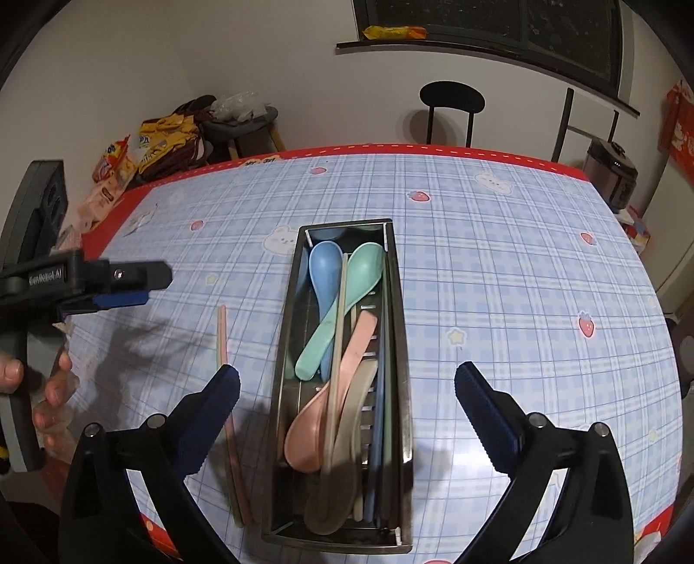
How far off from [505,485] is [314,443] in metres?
0.159

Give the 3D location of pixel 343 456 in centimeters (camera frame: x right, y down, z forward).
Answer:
(-0.1, 11.9, 16.4)

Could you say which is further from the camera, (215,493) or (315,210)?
(315,210)

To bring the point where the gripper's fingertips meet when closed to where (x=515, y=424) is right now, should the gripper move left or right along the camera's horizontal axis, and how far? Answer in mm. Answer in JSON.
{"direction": "right", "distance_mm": 53}

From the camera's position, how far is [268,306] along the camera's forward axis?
273 mm

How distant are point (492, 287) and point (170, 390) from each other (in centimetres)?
35.7

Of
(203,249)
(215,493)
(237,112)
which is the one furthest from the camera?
(237,112)

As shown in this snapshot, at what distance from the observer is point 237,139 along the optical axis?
3.335 ft

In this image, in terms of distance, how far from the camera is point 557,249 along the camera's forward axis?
0.857ft

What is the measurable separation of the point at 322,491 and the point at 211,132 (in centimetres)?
113.2

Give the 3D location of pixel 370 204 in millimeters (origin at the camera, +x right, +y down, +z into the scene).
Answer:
(34, -113, 348)

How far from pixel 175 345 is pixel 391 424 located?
246mm

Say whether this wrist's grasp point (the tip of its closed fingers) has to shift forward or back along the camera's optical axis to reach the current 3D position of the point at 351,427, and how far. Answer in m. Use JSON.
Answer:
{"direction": "forward", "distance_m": 0.045}

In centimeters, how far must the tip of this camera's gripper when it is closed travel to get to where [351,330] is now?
10.3

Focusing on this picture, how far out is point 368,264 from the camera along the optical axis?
26.1cm

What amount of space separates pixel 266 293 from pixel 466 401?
237 mm

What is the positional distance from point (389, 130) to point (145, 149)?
1.038 meters

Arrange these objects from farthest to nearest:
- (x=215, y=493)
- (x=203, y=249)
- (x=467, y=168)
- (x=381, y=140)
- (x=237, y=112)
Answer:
1. (x=381, y=140)
2. (x=237, y=112)
3. (x=467, y=168)
4. (x=203, y=249)
5. (x=215, y=493)

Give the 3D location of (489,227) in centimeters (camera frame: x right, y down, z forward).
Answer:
(18.3, -7.7, 29.7)

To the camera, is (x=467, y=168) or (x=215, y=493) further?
(x=467, y=168)

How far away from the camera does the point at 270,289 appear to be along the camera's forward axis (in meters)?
0.286

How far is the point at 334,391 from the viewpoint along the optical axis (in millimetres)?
192

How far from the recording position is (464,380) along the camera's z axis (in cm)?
9.8

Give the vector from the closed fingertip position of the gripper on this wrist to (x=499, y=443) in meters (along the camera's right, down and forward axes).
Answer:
(0.049, 0.014, -0.064)

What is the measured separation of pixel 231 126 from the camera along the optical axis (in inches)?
32.95

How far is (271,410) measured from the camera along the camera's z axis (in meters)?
0.170

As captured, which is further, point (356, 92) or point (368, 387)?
point (356, 92)
